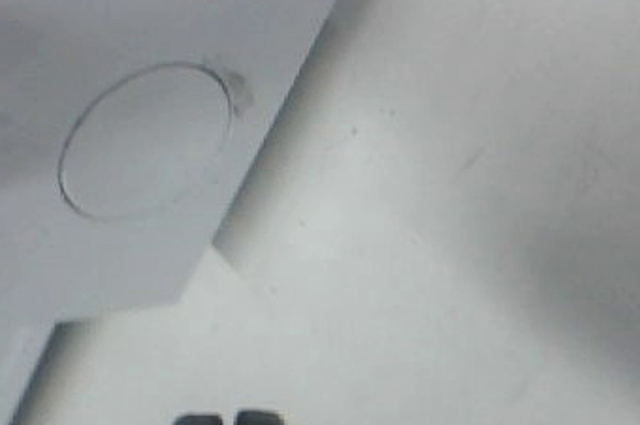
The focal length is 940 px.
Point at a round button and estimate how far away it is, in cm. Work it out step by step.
Pixel: (149, 138)
Endpoints: (61, 186), (226, 96)
Span in the image = √((226 - 61)² + (186 - 96)²) = 188 px
Actual span ≈ 3.4 cm
Distance = focal length × actual span / span in the image = 940 × 3.4 / 188 = 17.0 cm
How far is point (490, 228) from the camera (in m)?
0.169
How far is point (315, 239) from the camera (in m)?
0.202
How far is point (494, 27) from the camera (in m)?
0.167
